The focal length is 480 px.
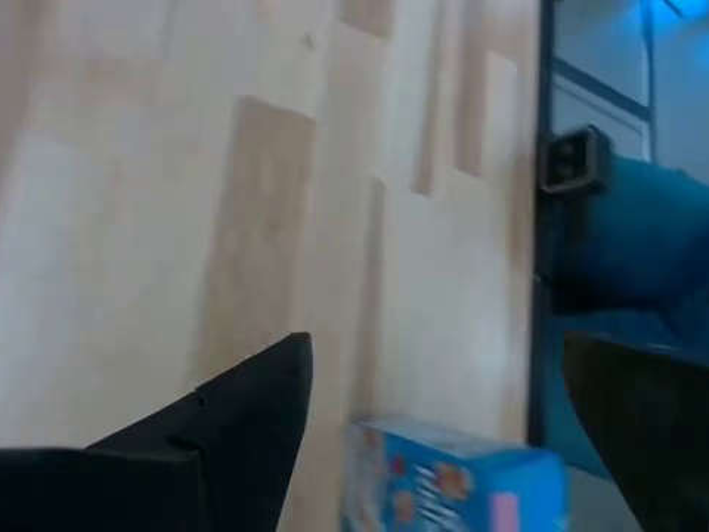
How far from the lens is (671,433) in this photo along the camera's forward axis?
0.066m

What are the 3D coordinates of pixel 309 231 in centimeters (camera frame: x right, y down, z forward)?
(-2.6, -2.0, 28.5)

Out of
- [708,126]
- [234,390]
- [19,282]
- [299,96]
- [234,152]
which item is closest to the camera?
[234,390]

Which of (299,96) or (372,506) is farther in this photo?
(299,96)

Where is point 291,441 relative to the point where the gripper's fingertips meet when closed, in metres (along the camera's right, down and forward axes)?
(-0.030, 0.013, -0.017)

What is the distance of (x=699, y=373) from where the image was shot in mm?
68

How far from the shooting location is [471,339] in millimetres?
332

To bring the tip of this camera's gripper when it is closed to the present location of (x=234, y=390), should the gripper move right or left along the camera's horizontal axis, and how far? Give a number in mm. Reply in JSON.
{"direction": "left", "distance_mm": 38}

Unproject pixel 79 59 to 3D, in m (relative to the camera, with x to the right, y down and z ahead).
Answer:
(-0.132, -0.099, 0.240)

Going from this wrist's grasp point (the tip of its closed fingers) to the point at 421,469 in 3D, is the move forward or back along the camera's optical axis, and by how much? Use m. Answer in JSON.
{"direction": "forward", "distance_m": 0.104}

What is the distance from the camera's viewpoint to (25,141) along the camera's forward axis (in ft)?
0.739

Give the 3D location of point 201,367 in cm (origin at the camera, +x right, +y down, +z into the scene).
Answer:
(-7.7, 5.1, 24.8)

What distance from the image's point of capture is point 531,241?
0.371 metres

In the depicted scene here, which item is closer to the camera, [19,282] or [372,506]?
[19,282]

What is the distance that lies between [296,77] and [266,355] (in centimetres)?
24.0

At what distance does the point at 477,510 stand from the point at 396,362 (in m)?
0.128

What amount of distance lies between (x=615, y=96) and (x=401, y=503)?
2.315 m

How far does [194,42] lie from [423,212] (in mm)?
169

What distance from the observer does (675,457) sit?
0.066m

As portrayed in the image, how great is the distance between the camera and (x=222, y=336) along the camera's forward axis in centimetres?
25.4

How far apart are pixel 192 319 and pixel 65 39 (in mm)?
147

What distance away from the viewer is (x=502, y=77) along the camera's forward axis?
14.93 inches

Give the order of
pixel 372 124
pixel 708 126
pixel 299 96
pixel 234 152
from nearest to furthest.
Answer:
pixel 234 152 → pixel 299 96 → pixel 372 124 → pixel 708 126

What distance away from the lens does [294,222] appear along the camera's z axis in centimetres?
28.1

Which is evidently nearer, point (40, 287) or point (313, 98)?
point (40, 287)

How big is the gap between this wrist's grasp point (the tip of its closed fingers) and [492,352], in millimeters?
250

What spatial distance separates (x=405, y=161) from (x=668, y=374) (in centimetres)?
26.9
